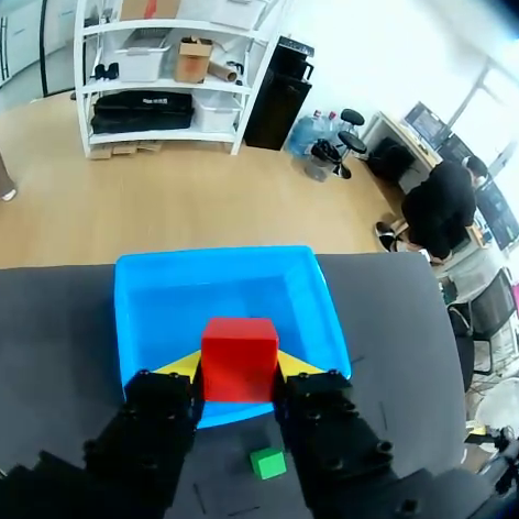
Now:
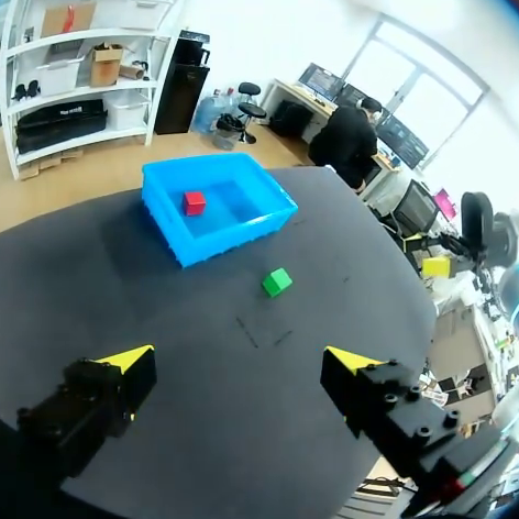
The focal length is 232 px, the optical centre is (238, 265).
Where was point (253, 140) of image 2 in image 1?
[348, 175]
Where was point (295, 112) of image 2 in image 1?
[396, 154]
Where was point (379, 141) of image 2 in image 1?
[477, 210]
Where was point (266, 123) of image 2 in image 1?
[365, 159]
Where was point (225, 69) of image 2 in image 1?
[329, 90]
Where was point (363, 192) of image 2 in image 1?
[447, 264]
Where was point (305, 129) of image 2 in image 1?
[403, 174]
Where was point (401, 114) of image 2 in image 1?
[501, 182]
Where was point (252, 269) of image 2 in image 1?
[245, 435]
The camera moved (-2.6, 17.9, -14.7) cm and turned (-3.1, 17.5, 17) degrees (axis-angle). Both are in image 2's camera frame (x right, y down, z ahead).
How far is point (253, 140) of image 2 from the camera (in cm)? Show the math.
Same point in image 1: (348, 175)
Lens distortion: too large to triangulate
Depth by eye ≈ 222.2 cm
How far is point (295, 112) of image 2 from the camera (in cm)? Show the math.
Same point in image 1: (396, 154)
Lens distortion: too large to triangulate
Depth by eye ≈ 232.8 cm
